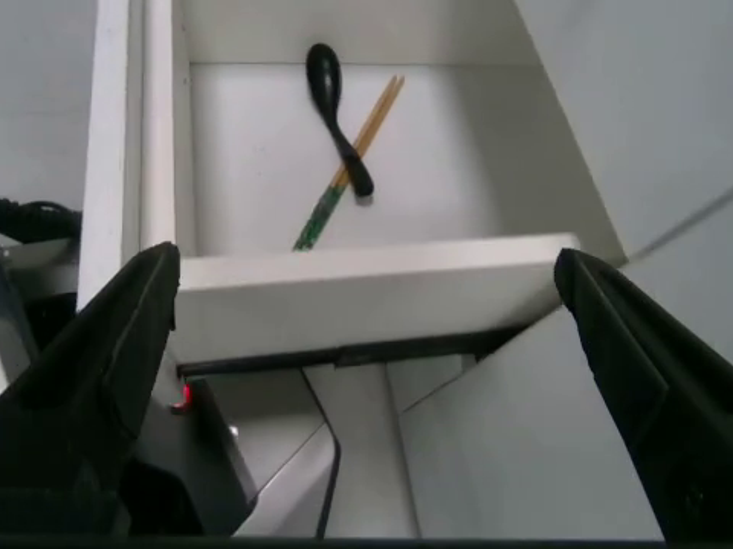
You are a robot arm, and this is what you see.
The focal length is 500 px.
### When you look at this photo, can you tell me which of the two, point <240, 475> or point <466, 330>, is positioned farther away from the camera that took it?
point <240, 475>

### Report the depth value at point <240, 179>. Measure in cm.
44.3 cm

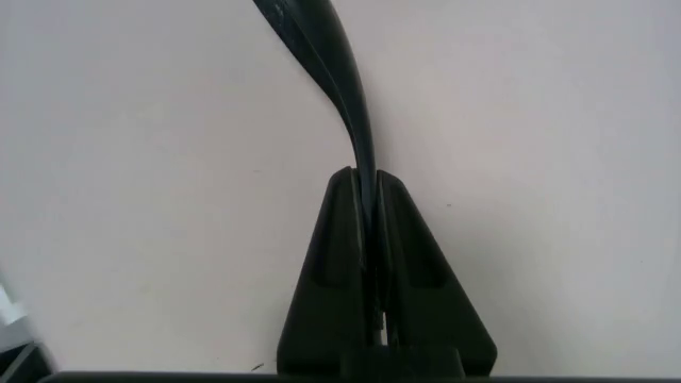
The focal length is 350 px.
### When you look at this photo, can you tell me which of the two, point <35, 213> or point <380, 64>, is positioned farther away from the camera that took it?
point <380, 64>

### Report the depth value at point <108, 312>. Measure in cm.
14.3 cm

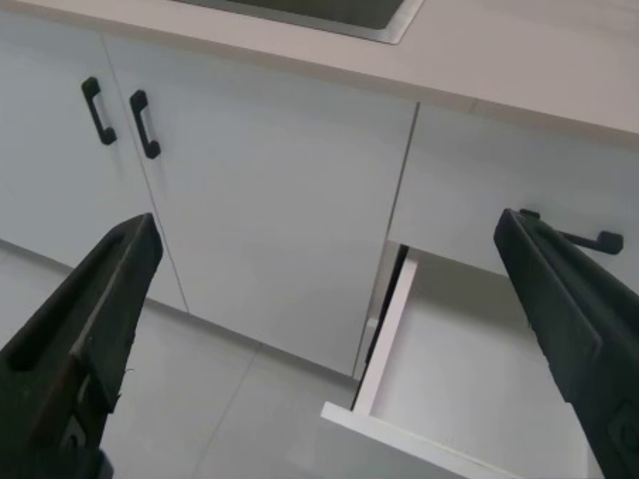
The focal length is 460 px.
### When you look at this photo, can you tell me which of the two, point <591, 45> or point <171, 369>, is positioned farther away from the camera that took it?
point <171, 369>

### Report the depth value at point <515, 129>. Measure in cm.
43.6 cm

